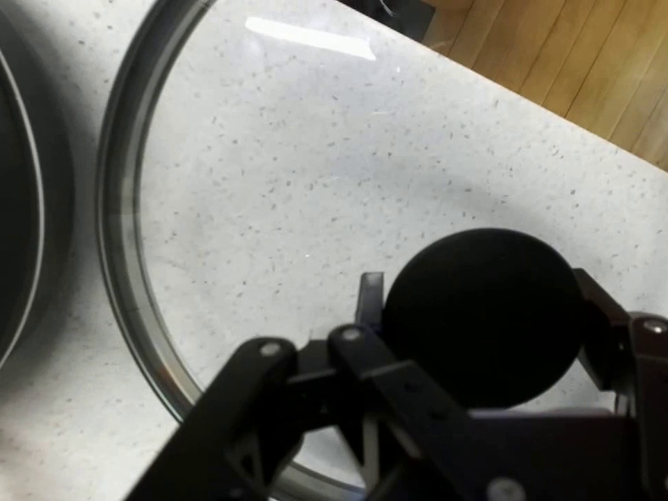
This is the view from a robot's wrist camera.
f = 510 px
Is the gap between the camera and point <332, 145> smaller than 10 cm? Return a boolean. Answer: false
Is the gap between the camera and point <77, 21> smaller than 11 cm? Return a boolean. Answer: false
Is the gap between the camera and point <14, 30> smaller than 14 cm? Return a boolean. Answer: false
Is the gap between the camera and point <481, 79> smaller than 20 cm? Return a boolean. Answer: false
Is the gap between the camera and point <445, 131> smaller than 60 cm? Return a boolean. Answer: true
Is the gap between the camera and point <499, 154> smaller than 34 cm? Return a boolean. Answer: true
